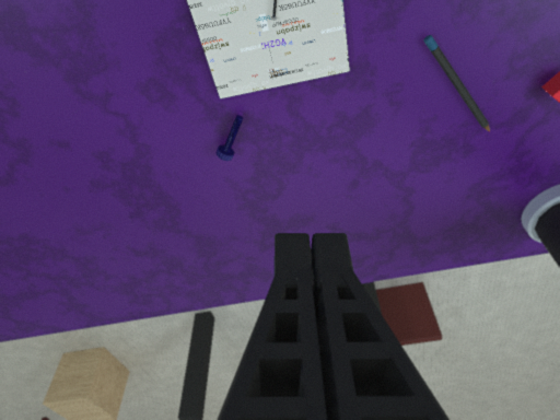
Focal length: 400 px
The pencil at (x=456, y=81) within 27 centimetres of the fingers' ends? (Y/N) N
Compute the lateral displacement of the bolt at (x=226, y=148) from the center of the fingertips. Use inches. 2.4 inches to the left, more or less.
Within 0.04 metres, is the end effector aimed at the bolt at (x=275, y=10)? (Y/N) Y
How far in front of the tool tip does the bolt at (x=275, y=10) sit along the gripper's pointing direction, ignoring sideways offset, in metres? The bolt at (x=275, y=10): 0.290 metres.
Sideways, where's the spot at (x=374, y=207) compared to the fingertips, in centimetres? My estimate is 11.6 centimetres to the right.
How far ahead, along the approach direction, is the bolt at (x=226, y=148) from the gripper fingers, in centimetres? 28.8 centimetres from the fingertips.
